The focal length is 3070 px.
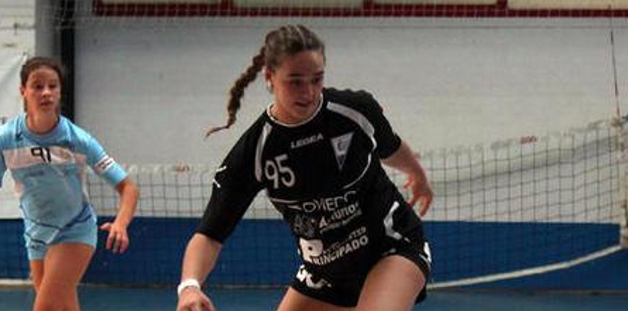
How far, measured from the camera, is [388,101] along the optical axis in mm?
29572

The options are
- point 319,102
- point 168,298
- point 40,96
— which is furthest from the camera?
point 168,298

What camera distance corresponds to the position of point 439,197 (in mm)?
29629

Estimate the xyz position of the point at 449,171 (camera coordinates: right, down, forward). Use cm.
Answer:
(130, 16, 2948)

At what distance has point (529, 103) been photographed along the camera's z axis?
29.2m

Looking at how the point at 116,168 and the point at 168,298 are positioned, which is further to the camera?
the point at 168,298

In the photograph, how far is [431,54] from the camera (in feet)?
96.4

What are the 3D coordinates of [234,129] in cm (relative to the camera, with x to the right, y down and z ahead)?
(-78, -26, 3020)

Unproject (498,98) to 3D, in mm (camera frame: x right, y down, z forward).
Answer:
(1767, -546, 29325)

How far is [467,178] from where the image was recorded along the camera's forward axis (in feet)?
96.7

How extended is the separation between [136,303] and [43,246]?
11348mm

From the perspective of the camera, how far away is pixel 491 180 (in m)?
29.4

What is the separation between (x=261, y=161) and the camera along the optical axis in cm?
1077

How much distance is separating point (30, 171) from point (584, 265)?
14.3 metres

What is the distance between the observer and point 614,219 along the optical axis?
28874mm

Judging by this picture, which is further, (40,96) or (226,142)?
(226,142)

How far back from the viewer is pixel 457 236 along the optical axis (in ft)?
96.7

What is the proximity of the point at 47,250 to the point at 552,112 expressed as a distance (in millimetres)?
14224

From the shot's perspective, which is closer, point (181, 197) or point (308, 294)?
point (308, 294)

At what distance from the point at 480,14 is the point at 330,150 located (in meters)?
18.5

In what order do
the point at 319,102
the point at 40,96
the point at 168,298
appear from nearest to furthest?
the point at 319,102 → the point at 40,96 → the point at 168,298

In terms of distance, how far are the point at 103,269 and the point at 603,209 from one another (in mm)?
5068

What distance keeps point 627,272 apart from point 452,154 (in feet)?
6.69
